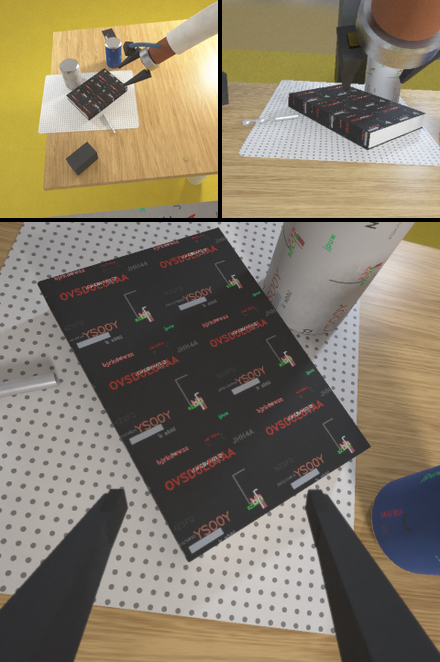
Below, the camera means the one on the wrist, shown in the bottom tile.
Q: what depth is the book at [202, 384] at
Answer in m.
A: 0.22 m
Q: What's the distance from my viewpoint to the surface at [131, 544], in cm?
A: 21 cm
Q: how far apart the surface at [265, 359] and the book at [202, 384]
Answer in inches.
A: 2 in
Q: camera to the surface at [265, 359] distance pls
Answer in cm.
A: 23 cm
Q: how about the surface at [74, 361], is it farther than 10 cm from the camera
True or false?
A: True
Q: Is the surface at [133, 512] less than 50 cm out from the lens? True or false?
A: True
